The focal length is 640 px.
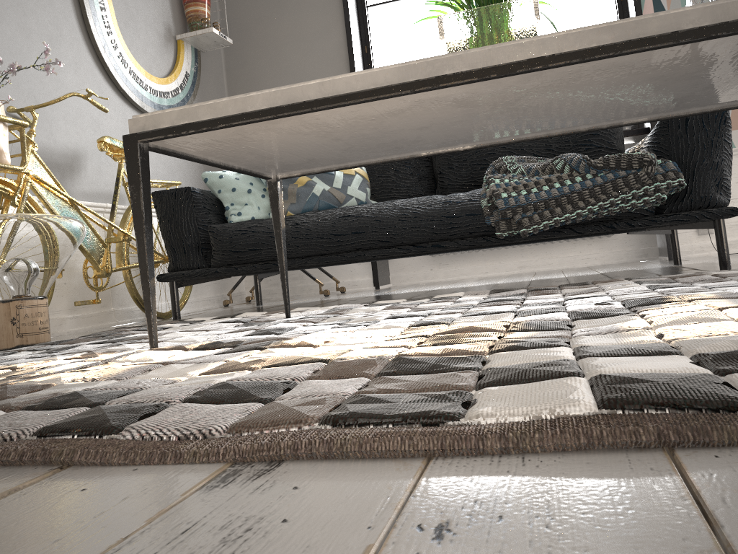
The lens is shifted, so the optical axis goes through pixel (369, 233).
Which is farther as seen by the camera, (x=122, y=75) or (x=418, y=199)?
(x=122, y=75)

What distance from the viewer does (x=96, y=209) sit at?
3067 millimetres

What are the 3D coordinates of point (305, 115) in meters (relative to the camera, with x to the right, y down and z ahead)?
(-0.13, -0.24, 1.28)

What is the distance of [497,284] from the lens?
301 centimetres

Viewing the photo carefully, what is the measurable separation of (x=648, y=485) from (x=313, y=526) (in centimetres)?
19

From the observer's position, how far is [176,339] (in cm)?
153

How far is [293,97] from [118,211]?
2300mm

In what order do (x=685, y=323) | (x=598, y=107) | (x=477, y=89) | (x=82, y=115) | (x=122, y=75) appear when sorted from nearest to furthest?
(x=685, y=323) → (x=477, y=89) → (x=598, y=107) → (x=82, y=115) → (x=122, y=75)

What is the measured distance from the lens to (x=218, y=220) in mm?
2865

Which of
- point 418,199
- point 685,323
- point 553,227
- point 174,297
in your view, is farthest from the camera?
point 174,297

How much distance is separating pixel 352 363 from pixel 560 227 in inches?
66.5

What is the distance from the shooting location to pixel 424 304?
1.86 metres

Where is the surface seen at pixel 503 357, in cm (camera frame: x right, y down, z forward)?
(15, 14, 72)

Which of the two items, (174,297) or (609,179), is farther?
(174,297)

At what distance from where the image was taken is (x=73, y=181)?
2964 millimetres

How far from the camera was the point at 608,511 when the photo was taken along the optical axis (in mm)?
332

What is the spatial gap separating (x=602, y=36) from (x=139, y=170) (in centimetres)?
91

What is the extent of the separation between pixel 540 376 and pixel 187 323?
1.82m

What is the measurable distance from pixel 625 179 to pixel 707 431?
192 cm

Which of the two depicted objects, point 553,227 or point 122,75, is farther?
point 122,75

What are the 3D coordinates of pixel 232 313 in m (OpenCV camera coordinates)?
(-0.64, 0.38, 2.99)

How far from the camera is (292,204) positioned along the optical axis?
9.16ft

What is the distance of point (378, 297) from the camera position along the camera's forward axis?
3.00 m
